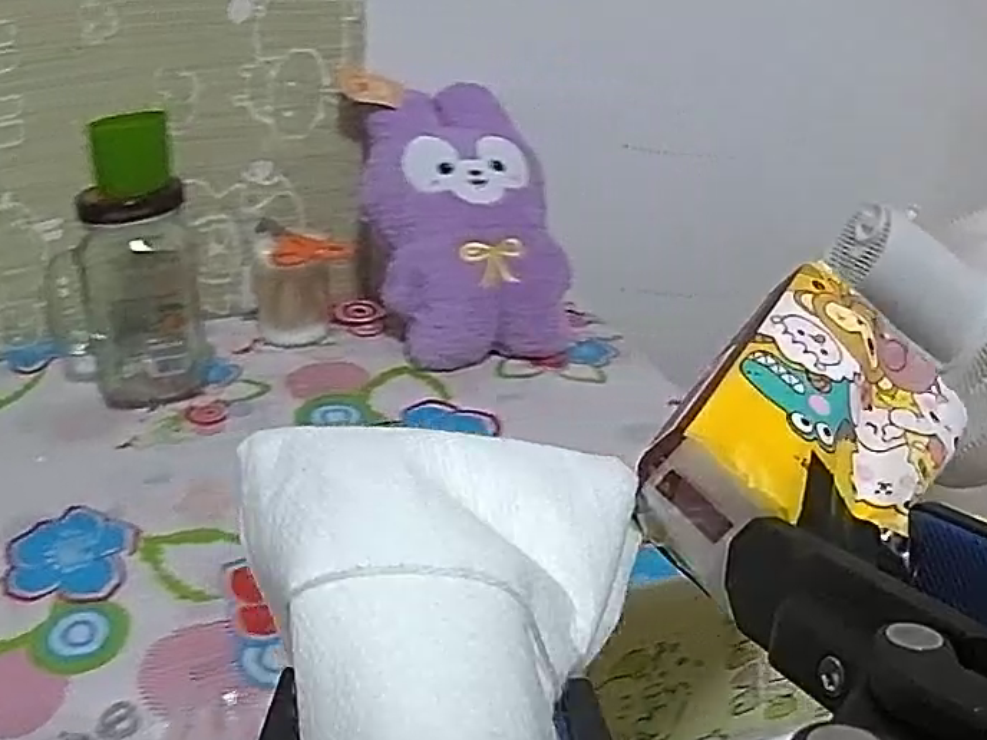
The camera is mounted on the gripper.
(1) Set the gripper width for the purple plush at x=455, y=188: how wide is it? I need it in millimetres. Reply in plain English.
Solution: It's about 118 millimeters across.
(2) How far into the scene is the green lid at x=128, y=142, counting from the camera? I need it in millimetres. Reply in plain English.
Solution: 485 millimeters, roughly.
(3) Need depth of the purple plush at x=455, y=188 from the camera. I need it in millimetres. Reply in plain English.
Solution: 588 millimeters or so.
